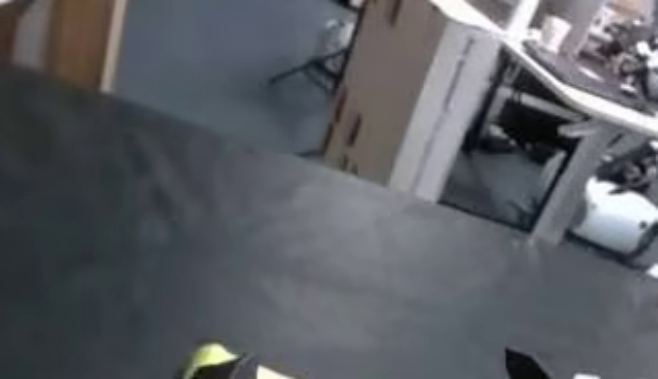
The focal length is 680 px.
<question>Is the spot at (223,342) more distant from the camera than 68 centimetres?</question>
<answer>No.</answer>
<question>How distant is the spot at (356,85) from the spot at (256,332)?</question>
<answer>138.4 centimetres.</answer>
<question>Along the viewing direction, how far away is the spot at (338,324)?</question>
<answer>43.5 centimetres.</answer>
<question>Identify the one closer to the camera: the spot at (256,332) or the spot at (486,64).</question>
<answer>The spot at (256,332).</answer>
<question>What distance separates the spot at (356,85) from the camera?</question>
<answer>173.6 centimetres.</answer>
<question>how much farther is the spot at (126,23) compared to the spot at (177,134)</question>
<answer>284.9 centimetres.</answer>
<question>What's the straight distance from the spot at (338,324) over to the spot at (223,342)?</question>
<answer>8.4 centimetres.</answer>
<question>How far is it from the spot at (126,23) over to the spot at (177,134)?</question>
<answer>307.9 centimetres.</answer>
